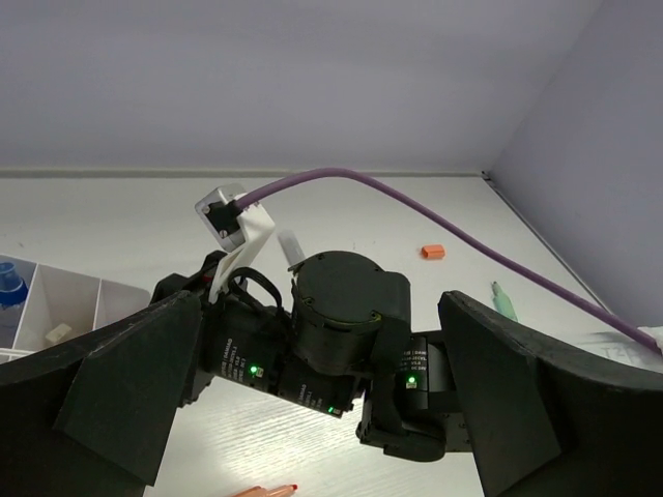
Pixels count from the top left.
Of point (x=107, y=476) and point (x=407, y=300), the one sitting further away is point (x=407, y=300).
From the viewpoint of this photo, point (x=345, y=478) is 17 inches away.
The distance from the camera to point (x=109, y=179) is 25 inches.
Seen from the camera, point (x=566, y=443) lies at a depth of 3 inches.
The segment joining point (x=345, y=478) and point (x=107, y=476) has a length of 15 inches.
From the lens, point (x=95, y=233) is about 22 inches away.
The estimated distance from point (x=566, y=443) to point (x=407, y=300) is 6 inches.
